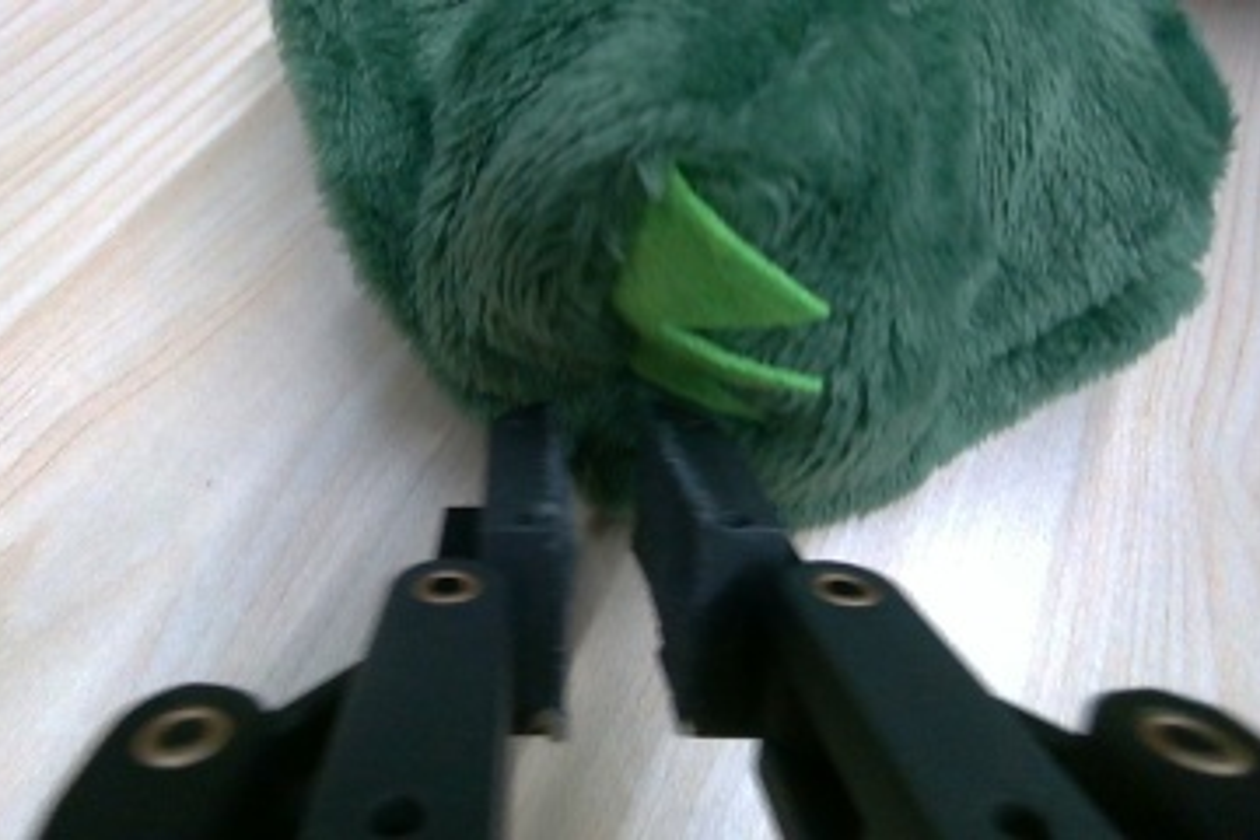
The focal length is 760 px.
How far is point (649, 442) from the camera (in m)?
0.092
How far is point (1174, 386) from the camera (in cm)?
15.3
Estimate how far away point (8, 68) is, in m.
0.168
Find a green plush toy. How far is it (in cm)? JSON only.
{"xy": [834, 215], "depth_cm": 8.8}
